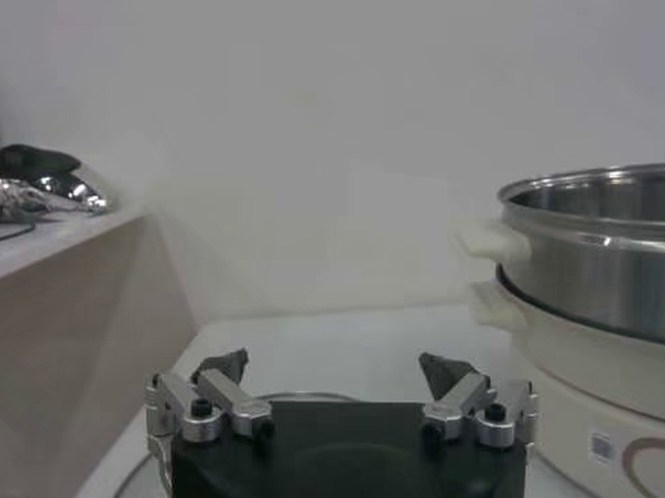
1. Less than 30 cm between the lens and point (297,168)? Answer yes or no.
no
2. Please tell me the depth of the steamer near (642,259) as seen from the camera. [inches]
10.4
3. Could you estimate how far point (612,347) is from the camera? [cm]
29.1
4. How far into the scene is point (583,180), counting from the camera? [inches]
18.3
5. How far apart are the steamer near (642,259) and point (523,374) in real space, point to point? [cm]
15.9
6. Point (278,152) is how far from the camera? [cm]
69.5
